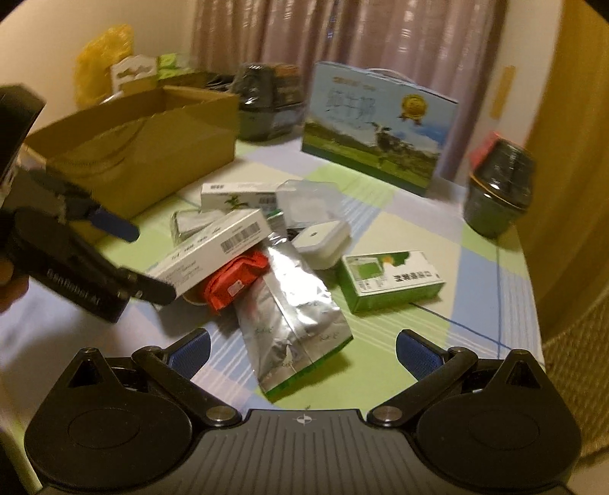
Looking at the surface at (128, 350) and the surface at (182, 370), what sits nearer the lens is the surface at (182, 370).
Straight-line distance, the surface at (182, 370) to the surface at (177, 130): 35 centimetres.
Relative to the camera, the surface at (428, 87) is deeper than the surface at (338, 264) by 80 centimetres.
When the surface at (242, 115) and the surface at (534, 316) are compared by camera distance, the farther is the surface at (242, 115).
Measured in 3D, the distance from the surface at (534, 316) to the surface at (338, 264) is 31 centimetres.
